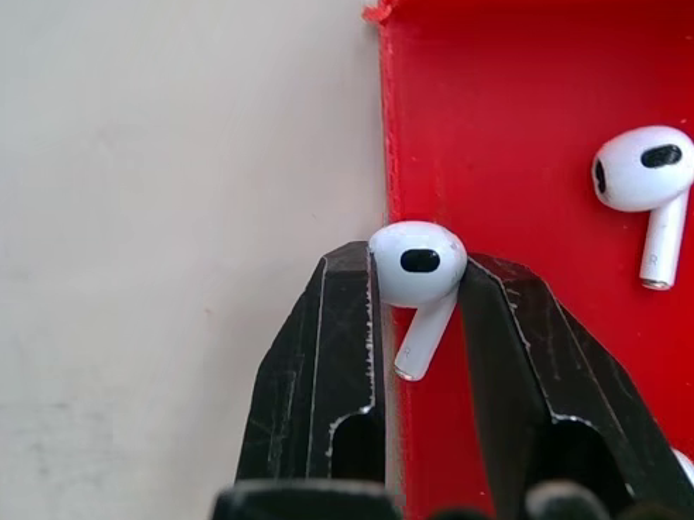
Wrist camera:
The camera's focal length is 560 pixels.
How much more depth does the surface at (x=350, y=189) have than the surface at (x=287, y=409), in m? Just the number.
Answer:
0.049
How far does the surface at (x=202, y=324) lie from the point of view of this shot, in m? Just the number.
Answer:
0.118
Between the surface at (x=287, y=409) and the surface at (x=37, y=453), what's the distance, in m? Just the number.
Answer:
0.088
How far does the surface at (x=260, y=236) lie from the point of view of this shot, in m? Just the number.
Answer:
0.115
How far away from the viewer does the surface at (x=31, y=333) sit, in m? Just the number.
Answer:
0.119
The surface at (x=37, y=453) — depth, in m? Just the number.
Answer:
0.123
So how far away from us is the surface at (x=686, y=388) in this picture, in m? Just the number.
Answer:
0.119
